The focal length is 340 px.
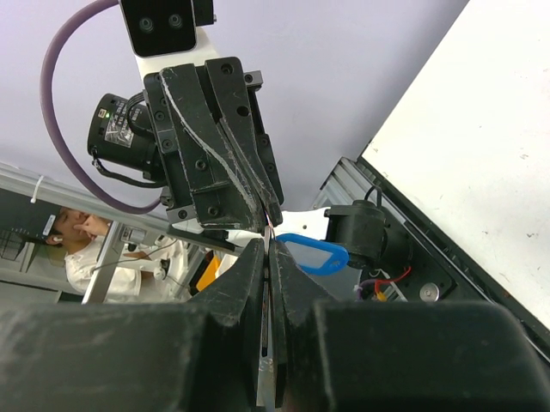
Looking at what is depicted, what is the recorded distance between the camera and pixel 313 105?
2.228 feet

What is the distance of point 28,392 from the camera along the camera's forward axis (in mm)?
28

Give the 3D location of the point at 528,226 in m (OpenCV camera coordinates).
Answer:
(0.300, 0.025, 0.392)

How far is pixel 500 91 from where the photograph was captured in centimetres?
47.9

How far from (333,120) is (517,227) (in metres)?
0.402

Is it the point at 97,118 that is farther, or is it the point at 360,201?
the point at 360,201

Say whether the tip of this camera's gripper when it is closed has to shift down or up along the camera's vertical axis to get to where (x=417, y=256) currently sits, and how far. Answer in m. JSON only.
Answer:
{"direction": "down", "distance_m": 0.058}

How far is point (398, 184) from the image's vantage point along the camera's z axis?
0.592 m

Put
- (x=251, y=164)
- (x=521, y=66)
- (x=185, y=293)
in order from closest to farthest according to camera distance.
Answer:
(x=251, y=164) → (x=521, y=66) → (x=185, y=293)

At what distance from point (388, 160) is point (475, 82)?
0.607 ft

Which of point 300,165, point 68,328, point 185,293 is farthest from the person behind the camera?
point 185,293

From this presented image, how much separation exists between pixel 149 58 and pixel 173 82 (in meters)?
0.040

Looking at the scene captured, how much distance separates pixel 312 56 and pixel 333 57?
0.042 metres

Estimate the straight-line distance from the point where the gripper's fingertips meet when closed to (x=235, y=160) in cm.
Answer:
4.9

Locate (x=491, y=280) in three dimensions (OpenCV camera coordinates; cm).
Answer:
(26.9, 9.3, 41.1)

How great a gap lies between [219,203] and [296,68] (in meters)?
0.498

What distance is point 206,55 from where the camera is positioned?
0.756ft

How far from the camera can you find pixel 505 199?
42.5 centimetres

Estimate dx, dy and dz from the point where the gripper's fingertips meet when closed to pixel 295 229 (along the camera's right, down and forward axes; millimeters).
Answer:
(35, 18, 351)

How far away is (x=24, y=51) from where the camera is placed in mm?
509

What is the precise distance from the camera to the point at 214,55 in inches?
9.14

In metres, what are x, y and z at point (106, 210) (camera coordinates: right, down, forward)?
(-0.322, 0.011, 0.649)

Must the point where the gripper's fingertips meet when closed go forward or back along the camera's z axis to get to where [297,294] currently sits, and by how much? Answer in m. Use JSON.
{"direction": "back", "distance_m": 0.065}

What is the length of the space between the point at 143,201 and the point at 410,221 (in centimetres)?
50.7

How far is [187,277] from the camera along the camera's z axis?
1375 millimetres

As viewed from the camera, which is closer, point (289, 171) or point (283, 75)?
point (283, 75)

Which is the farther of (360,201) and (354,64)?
(354,64)
